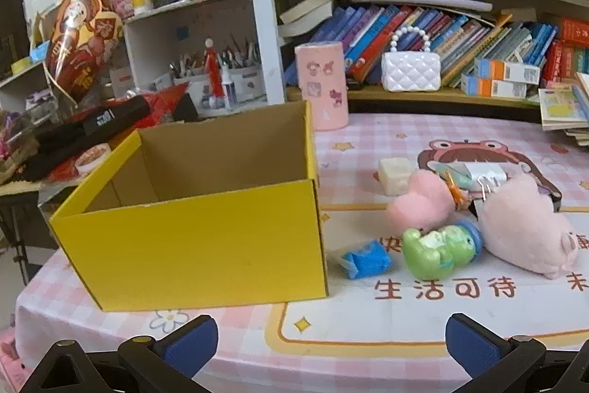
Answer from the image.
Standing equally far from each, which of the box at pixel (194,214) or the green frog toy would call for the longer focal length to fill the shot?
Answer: the green frog toy
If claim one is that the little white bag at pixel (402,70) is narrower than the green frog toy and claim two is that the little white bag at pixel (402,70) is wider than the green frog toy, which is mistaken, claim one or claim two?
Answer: claim one
